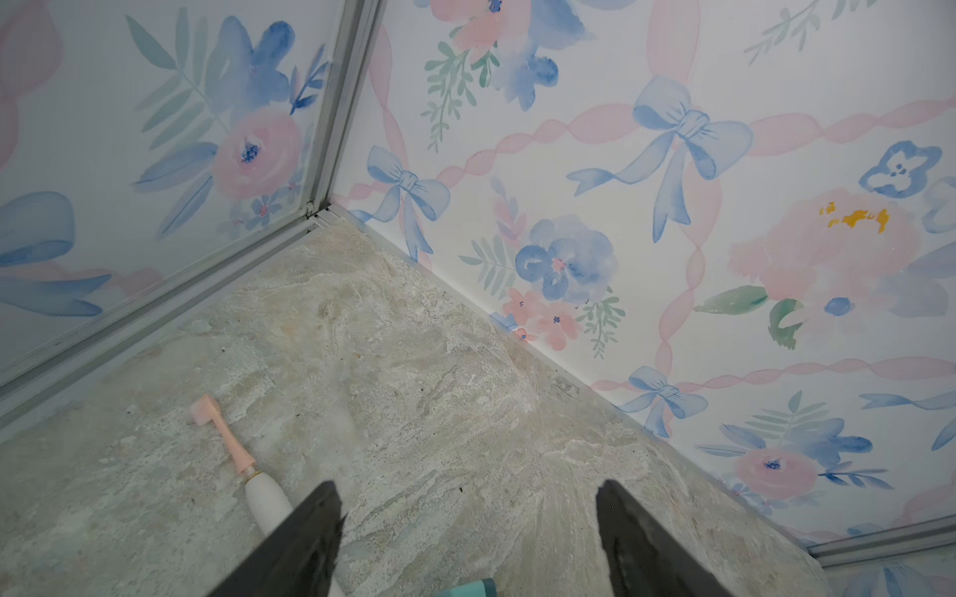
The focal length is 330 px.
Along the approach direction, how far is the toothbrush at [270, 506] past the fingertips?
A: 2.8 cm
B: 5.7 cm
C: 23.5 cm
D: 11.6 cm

D

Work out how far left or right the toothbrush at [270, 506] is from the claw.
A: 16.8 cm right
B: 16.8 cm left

B

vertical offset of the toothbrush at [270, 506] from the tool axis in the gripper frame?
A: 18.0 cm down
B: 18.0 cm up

A

